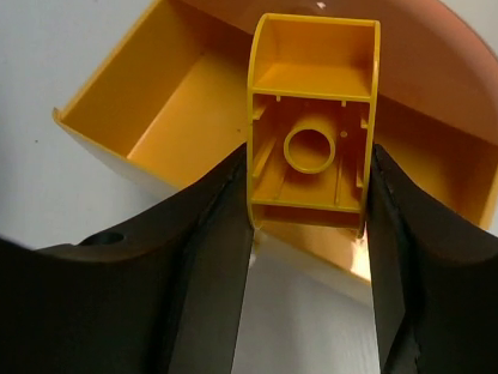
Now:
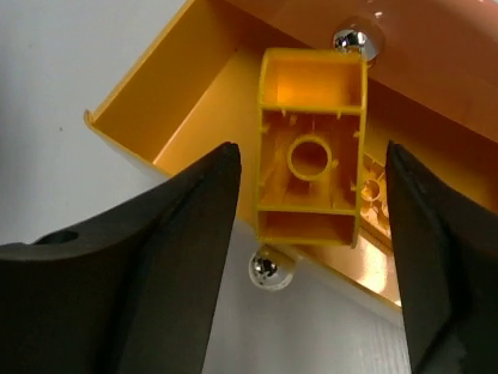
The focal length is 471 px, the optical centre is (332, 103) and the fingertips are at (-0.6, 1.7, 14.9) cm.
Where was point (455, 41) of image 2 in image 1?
[399, 31]
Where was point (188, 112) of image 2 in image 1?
[158, 111]
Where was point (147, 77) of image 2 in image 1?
[115, 76]
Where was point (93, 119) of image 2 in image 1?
[62, 115]
